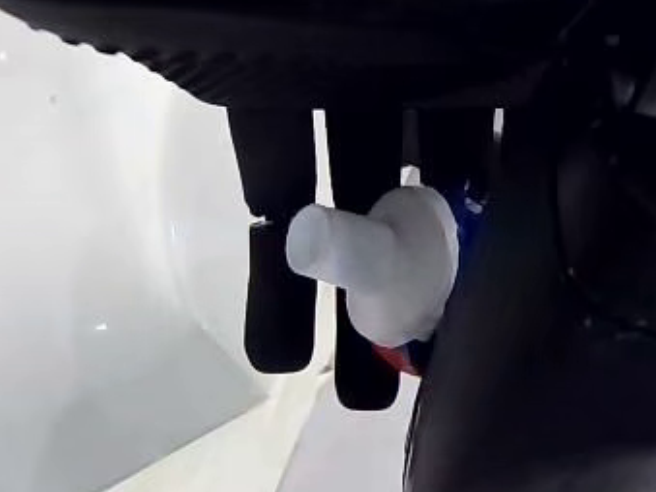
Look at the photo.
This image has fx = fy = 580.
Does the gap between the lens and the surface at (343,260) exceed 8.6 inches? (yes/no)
No.
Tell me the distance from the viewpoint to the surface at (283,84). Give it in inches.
2.9 inches.
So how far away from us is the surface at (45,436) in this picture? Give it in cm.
30.8 centimeters.
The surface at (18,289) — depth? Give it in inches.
13.8 inches.
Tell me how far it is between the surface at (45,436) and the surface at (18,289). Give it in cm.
8.3 centimeters.
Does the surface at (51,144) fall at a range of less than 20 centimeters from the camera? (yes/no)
No.
